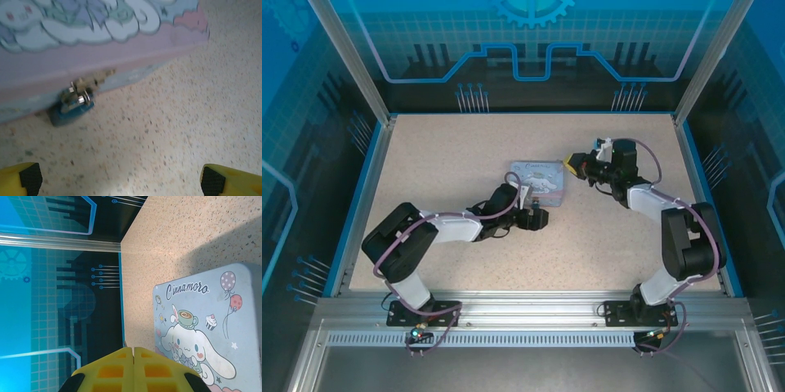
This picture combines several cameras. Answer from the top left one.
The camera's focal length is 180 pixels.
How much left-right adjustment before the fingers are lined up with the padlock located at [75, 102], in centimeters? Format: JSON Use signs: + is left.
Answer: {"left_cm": 2.4}
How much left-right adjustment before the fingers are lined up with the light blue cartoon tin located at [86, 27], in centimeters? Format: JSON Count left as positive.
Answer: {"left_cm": 1.3}
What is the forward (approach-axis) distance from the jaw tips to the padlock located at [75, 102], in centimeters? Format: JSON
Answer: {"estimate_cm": 1.7}
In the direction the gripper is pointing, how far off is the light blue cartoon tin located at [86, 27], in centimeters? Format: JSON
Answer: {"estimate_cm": 0.7}
